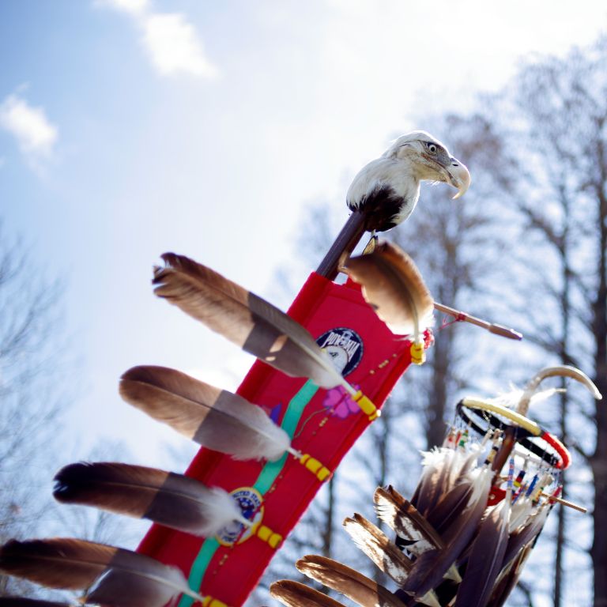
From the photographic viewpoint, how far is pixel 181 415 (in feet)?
7.57

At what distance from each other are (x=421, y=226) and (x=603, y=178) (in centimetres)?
227

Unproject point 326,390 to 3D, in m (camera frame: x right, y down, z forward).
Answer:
(0.07, 0.28, 2.51)

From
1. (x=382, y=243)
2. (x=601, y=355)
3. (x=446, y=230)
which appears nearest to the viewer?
(x=382, y=243)

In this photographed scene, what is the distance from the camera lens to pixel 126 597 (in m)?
2.21

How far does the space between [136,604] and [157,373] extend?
0.64 m

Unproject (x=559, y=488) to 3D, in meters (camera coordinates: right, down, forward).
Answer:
(1.06, 0.77, 3.29)

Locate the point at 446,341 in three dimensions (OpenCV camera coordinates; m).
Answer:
(1.78, 0.47, 9.82)

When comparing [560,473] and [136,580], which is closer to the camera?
[136,580]

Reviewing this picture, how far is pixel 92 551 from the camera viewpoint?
2.24 meters

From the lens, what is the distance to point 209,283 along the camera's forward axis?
229 cm

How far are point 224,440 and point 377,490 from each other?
0.79 metres

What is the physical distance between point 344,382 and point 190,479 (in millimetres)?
546

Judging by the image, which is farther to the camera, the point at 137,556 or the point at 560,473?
the point at 560,473

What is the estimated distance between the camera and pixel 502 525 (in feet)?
9.34

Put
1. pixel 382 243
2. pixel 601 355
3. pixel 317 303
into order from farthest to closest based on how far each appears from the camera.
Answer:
pixel 601 355, pixel 317 303, pixel 382 243

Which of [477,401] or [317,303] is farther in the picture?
[477,401]

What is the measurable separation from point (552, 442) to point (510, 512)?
451 millimetres

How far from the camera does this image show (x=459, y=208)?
9.88 meters

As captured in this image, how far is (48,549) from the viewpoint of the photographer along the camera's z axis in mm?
2186

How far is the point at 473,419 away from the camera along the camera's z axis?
3484mm

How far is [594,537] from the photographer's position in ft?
24.5

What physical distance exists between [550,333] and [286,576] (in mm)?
3976
